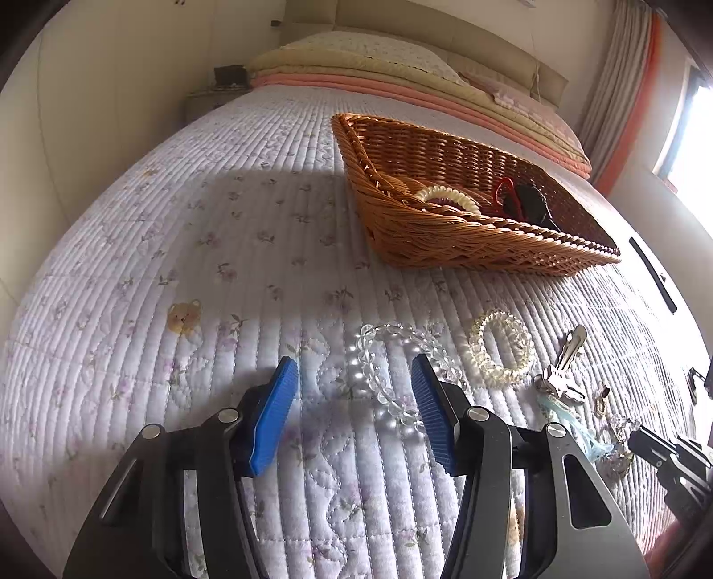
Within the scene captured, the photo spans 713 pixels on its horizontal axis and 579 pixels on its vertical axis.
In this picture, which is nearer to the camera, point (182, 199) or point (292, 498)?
point (292, 498)

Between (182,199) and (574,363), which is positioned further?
(182,199)

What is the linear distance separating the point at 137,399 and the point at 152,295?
2.56 inches

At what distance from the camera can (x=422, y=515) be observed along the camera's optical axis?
87 millimetres

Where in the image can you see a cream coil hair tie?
(450, 196)

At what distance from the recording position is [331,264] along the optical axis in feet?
0.566

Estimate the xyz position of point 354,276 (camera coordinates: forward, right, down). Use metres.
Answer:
(0.170, -0.001, -0.011)

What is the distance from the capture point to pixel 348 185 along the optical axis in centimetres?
24.7

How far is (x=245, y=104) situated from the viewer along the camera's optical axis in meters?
0.466

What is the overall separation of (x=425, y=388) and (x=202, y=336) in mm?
109

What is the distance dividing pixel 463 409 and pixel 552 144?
4.913ft

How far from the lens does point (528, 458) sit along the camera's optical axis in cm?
6.2

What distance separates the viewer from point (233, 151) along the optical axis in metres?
0.273

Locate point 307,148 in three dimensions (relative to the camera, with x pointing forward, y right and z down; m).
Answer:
(0.300, -0.060, -0.180)

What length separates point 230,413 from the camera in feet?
0.246

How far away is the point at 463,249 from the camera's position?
0.155m

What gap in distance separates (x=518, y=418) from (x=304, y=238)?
0.178m

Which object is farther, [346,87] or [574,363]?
[346,87]
